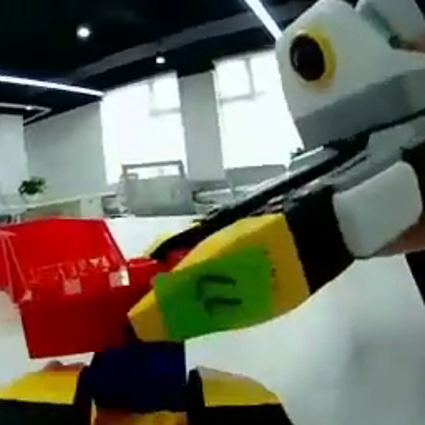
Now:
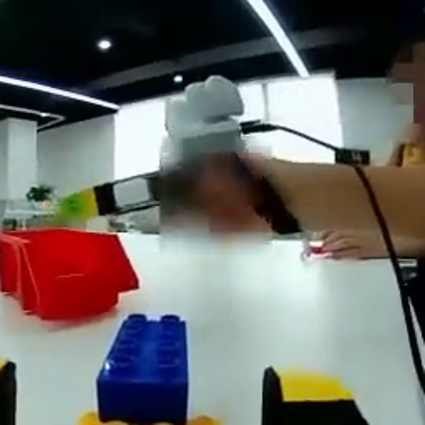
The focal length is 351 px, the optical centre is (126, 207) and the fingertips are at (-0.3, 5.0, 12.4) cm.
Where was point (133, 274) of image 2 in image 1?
[122, 259]
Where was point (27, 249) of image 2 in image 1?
[12, 242]
